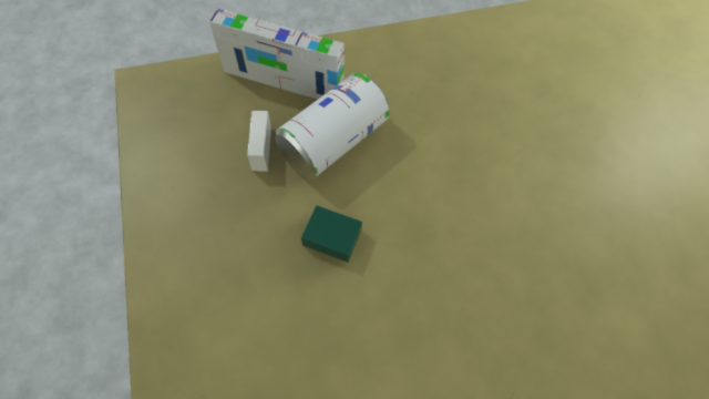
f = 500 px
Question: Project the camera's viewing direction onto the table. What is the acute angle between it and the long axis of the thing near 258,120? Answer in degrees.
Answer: 4

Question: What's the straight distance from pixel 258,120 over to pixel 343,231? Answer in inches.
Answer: 6

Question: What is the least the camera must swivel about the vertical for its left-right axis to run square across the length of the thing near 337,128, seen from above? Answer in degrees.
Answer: 43

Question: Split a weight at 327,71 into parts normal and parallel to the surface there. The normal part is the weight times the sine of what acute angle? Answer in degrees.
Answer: 0

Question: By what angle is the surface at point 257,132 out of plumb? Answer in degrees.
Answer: 90

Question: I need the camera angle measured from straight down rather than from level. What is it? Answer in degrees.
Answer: 26

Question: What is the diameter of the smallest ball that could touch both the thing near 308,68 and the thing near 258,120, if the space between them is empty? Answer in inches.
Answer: 2

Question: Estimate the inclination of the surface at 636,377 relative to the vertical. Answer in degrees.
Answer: 90

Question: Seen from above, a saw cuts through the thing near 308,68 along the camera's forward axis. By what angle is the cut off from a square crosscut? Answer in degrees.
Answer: 19

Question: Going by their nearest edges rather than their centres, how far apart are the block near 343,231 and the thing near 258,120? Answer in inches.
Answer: 3

